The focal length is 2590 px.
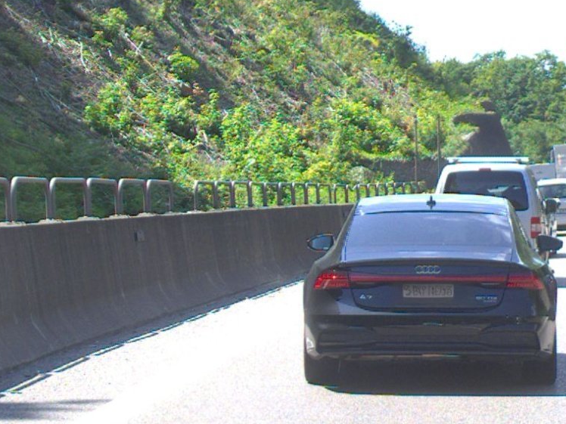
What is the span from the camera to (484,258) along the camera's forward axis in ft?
59.3

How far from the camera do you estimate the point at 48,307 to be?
21.9 m

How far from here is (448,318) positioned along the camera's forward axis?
18.1 metres

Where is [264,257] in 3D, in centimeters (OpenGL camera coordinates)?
(-26, -64, -3684)

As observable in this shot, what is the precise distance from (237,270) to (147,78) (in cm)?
4645

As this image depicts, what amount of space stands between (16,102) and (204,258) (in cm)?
3740

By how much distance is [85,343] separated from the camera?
22.6 m

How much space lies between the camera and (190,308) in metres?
28.7

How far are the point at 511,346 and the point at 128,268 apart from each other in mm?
8959

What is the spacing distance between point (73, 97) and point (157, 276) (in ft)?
150

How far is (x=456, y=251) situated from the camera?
18.2m

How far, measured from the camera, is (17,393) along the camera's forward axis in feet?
60.1

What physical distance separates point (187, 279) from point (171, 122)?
153 ft

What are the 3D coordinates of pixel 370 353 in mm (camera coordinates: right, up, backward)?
(610, -979, -18052)

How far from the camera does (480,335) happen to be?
1798cm

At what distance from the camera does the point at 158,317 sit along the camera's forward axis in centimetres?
2672

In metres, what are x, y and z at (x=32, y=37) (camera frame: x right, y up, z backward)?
(-7.43, 5.13, -76.76)
